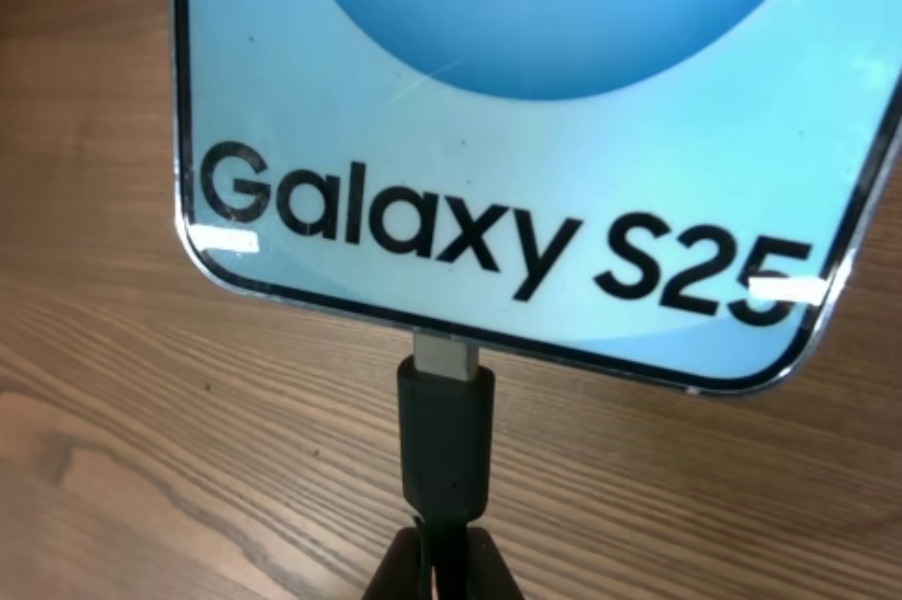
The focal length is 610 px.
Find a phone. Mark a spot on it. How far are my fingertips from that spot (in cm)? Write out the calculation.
Where the fingertips would meet: at (444, 555), depth ≈ 9.5 cm
Phone: at (565, 183), depth ≈ 5.5 cm
Forward = object depth - fingertip depth = 5.5 - 9.5 = -4.0 cm
Right of the fingertips ≈ 1.1 cm
Down from the fingertips ≈ -4.9 cm
Distance = √(forward² + right² + down²) = √((-4.0)² + 1.1² + (-4.9)²) = 6.4 cm
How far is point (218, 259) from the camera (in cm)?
6.6
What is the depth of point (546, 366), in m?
0.322
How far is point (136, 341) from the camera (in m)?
0.466
